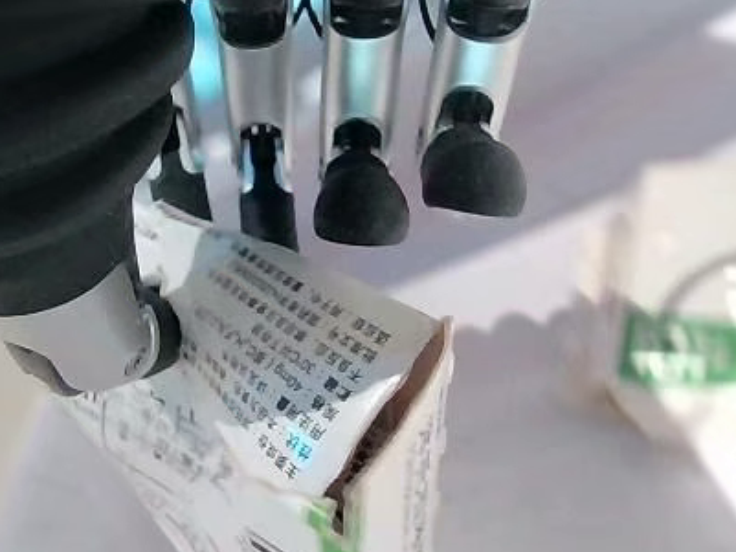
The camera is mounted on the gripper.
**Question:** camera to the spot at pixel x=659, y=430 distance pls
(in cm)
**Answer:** Along the camera's viewing axis, the spot at pixel x=659, y=430 is 18.0 centimetres out.

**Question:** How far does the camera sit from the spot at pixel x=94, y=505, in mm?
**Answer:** The estimated depth of the spot at pixel x=94, y=505 from the camera is 265 millimetres.

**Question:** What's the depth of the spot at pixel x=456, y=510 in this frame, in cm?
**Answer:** Looking through the camera, the spot at pixel x=456, y=510 is about 20.8 centimetres away.

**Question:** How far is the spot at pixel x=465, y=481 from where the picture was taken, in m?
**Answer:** Looking through the camera, the spot at pixel x=465, y=481 is about 0.210 metres away.

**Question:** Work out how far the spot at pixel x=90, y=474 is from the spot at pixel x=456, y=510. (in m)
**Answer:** The spot at pixel x=90, y=474 and the spot at pixel x=456, y=510 are 0.177 metres apart.

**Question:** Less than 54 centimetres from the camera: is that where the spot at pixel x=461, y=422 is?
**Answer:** Yes

